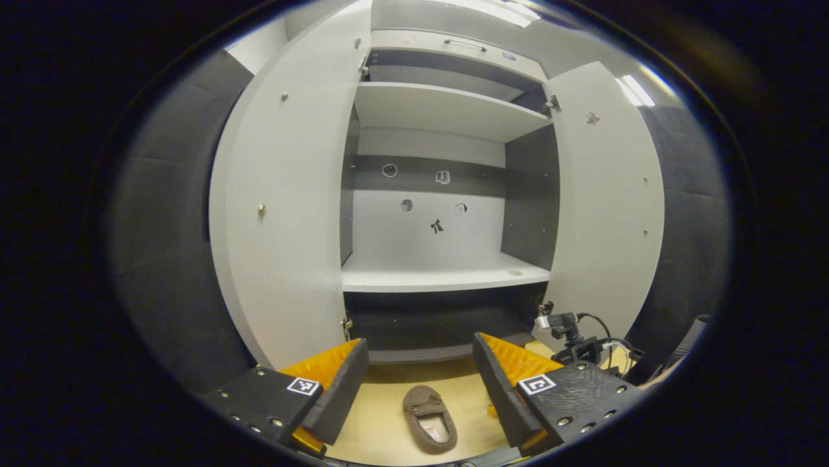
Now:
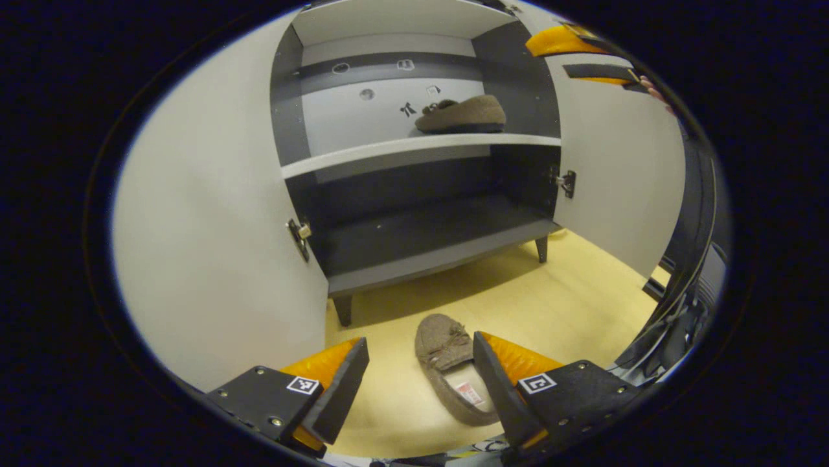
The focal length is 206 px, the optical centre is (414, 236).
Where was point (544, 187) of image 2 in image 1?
[531, 308]
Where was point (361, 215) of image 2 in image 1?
[383, 305]
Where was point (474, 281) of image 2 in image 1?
[458, 370]
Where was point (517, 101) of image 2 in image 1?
[527, 227]
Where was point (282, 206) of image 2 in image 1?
[340, 311]
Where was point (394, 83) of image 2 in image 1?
[430, 197]
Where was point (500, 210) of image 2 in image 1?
[492, 319]
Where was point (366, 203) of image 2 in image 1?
[389, 298]
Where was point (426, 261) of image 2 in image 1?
[425, 354]
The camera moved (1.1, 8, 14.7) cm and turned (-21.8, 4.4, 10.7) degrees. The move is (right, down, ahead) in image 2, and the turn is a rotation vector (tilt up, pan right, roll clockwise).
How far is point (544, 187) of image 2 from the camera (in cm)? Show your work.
In image 1: (531, 308)
Lens distortion: too large to triangulate
Depth ≈ 37.5 cm
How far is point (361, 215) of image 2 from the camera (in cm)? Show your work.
In image 1: (383, 305)
Lens distortion: too large to triangulate
Depth ≈ 47.8 cm
